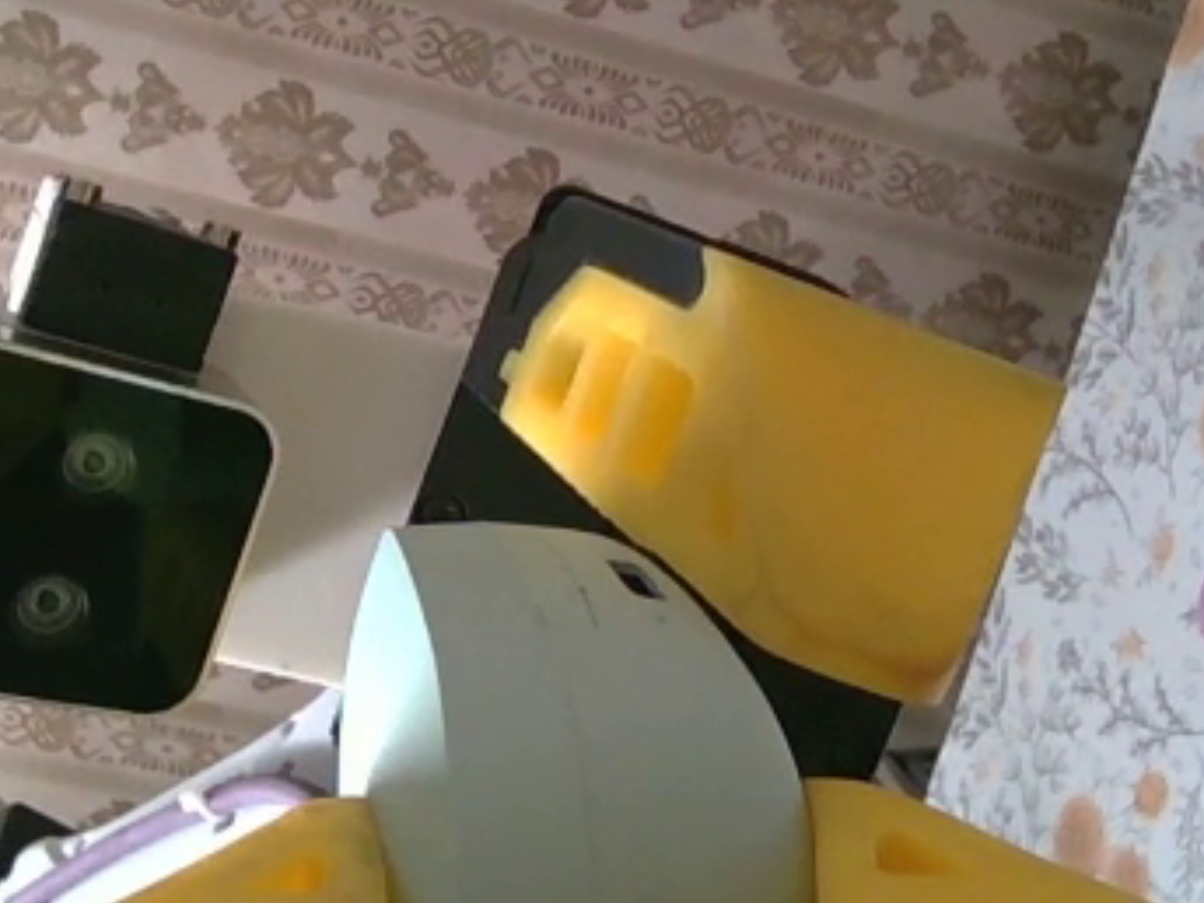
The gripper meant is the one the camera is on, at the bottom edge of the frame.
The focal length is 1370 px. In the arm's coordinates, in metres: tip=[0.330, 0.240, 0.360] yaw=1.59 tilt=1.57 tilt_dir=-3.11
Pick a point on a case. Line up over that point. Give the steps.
Case: at (582, 824)
Spot straight below the gripper: (591, 869)
Gap right in the image: about 0.012 m
Gap up in the image: about -0.009 m (measured parallel to the ground, though from here the point appears above the landing spot)
Image right, in the arm's axes = (cos(yaw), sin(yaw)) = (cos(1.59), sin(1.59)) = (-0.019, 1.000)
Image up, in the arm's axes = (-sin(yaw), cos(yaw)) = (-1.000, -0.019)
Move = gap right * image right + gap up * image up = 0.012 * (-0.019, 1.000) + (-0.009) * (-1.000, -0.019) = (0.009, 0.012) m
New position = tip + move = (0.330, 0.240) + (0.009, 0.012) = (0.339, 0.252) m
Length of the move = sqrt(0.009^2 + 0.012^2) = 0.015 m
Lined up already (within 0.02 m)? 0.015 < 0.02, so yes
